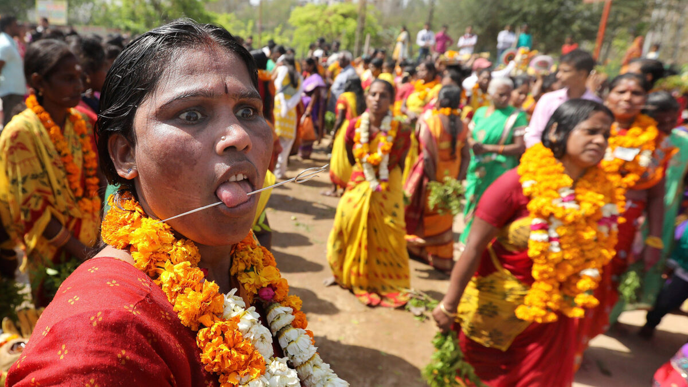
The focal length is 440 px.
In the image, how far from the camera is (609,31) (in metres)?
31.0

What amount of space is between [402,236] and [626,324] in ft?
9.12

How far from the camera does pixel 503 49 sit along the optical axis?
20422 millimetres

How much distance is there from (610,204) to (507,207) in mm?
895

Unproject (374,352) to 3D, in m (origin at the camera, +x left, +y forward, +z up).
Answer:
(-0.28, 4.05, -1.47)

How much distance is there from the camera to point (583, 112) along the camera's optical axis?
2793mm

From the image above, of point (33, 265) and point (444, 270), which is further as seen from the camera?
point (444, 270)

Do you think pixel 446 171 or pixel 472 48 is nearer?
pixel 446 171

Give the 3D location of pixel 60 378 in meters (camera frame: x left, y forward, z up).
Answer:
(0.56, 0.86, -0.36)

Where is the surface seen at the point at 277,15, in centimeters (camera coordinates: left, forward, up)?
(1136, 7512, 3059)

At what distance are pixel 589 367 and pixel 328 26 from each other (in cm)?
3180

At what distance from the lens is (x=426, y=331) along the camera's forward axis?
14.7 feet

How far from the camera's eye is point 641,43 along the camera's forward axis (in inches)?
543

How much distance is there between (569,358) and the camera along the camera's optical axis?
2.97m

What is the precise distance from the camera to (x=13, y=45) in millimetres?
7039

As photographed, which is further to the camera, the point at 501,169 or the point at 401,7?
the point at 401,7

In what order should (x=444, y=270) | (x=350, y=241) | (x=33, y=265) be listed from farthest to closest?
(x=444, y=270), (x=350, y=241), (x=33, y=265)

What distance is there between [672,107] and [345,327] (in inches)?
147

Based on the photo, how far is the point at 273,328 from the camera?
1451mm

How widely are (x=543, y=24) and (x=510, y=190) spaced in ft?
112

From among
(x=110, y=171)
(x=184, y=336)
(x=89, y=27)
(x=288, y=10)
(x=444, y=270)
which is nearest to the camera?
(x=184, y=336)

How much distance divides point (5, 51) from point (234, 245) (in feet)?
25.0

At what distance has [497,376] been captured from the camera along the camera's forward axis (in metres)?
3.03
